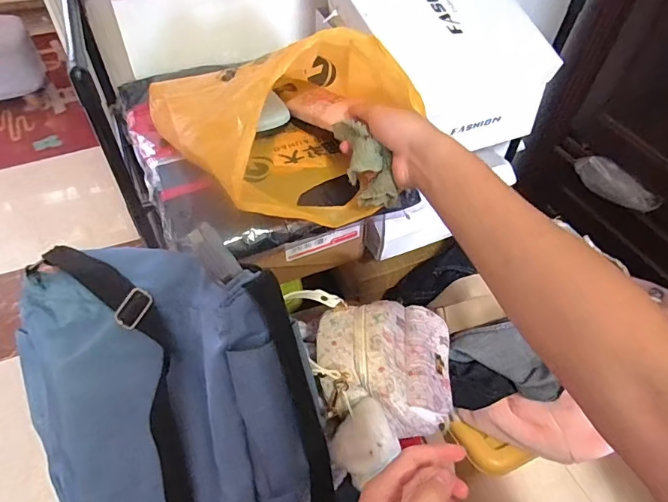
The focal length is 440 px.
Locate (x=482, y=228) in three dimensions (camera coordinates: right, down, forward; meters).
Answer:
(0.113, -0.017, 0.333)

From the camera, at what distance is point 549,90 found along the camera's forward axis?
3.231ft

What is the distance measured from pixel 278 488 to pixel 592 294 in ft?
0.988

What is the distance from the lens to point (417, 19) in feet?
1.782

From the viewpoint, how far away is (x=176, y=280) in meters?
0.433

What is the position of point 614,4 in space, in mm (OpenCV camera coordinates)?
(531, -467, 831)

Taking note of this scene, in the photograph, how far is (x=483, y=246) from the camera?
332 millimetres

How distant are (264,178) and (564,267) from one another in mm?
315

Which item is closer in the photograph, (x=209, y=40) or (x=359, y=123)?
(x=359, y=123)

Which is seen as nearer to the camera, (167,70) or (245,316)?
(245,316)

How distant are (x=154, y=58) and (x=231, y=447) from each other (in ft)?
1.861

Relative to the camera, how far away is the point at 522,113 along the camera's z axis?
0.573 meters

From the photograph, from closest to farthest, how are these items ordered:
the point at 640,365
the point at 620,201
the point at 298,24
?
the point at 640,365, the point at 298,24, the point at 620,201

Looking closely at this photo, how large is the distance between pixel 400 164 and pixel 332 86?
159mm

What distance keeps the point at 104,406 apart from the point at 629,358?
0.449 m

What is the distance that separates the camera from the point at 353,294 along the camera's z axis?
0.767m

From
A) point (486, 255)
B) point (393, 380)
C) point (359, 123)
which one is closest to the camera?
point (486, 255)

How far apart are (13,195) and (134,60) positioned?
1027mm

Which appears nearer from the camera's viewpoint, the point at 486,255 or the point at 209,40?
the point at 486,255

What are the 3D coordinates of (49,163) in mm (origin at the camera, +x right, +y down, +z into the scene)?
(-939, -288, 1448)

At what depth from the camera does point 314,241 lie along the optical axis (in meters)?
0.609

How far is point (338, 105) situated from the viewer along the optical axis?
0.504 metres

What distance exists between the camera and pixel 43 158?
1472mm
